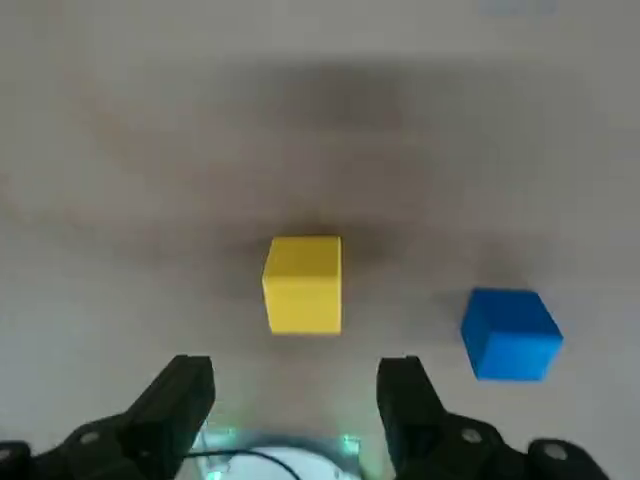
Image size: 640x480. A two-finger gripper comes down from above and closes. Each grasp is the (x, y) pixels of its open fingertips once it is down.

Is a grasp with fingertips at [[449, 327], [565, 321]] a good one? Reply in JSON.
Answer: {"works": true}

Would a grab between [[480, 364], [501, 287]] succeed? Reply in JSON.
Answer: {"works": true}

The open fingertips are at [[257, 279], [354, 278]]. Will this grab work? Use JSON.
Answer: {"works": true}

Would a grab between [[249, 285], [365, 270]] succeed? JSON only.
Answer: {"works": true}

